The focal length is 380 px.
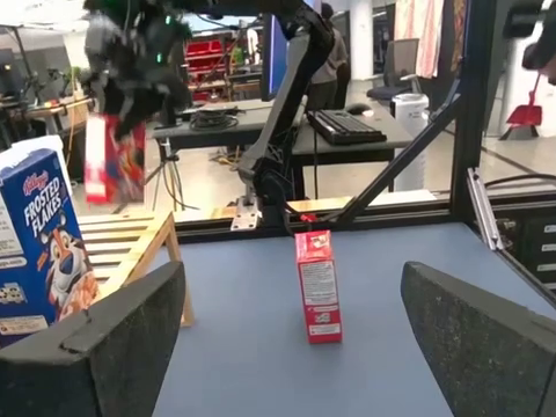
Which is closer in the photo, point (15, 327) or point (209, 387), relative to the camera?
point (15, 327)

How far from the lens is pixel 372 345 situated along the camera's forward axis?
1.471 ft

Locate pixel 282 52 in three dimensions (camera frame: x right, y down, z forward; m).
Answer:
(0.009, -0.402, 0.973)

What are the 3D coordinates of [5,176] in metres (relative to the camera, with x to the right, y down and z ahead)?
(-0.155, -0.018, 0.204)

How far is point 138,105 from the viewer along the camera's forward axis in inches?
19.52

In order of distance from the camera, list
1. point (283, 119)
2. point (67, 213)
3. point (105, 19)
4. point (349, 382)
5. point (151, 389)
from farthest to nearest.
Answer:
point (283, 119) → point (105, 19) → point (349, 382) → point (67, 213) → point (151, 389)

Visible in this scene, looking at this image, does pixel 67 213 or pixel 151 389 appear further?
pixel 67 213

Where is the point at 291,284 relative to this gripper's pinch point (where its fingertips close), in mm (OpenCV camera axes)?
(15, 97, 469)

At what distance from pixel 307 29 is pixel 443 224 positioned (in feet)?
1.421

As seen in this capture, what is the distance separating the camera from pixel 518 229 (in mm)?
718

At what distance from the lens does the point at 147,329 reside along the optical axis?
79mm

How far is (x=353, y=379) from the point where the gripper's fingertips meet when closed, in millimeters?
347

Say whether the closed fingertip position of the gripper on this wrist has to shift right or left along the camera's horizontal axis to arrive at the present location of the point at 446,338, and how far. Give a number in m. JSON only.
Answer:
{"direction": "right", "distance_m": 0.033}

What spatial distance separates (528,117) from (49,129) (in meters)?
5.053

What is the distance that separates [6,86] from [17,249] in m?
4.459

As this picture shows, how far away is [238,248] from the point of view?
701 mm

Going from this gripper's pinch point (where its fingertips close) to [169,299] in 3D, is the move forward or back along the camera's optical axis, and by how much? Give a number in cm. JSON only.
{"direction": "back", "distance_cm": 1.9}

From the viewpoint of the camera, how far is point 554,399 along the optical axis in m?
0.060

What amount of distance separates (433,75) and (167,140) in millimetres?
4496

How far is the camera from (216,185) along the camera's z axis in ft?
11.440

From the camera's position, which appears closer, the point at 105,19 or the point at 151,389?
the point at 151,389

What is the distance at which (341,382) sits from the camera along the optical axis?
15.80 inches

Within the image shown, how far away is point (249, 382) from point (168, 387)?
9.2 centimetres

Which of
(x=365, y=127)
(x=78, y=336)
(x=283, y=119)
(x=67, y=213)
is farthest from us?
(x=365, y=127)

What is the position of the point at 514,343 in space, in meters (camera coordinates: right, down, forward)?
(0.041, 0.024, 0.067)

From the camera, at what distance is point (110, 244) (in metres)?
0.383

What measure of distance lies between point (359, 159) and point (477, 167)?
418mm
